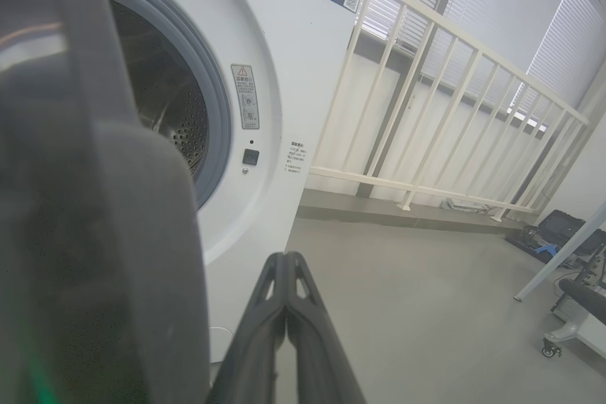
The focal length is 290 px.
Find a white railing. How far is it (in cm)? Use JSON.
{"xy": [485, 180], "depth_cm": 177.0}
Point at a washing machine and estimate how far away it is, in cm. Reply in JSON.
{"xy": [234, 60], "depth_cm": 34.9}
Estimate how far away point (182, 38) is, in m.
0.315
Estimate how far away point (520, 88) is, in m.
1.496
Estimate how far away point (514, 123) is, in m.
1.613
